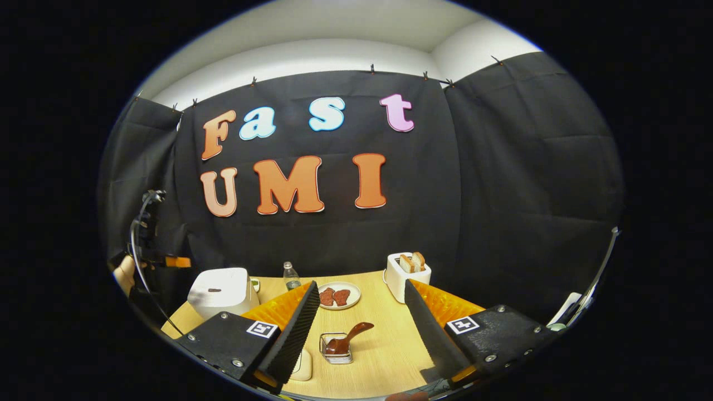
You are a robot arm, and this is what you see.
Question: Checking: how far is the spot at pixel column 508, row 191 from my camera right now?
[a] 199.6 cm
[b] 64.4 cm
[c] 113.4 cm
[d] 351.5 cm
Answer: b

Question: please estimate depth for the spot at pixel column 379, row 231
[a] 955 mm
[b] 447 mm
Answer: a

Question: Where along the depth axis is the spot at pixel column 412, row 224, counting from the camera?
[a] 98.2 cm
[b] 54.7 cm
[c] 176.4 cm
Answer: a

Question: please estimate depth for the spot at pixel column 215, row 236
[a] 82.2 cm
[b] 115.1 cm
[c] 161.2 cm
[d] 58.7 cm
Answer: a

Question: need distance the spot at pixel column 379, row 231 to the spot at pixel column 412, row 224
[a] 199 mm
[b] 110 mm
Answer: a

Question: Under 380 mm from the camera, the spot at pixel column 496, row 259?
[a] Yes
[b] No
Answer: b

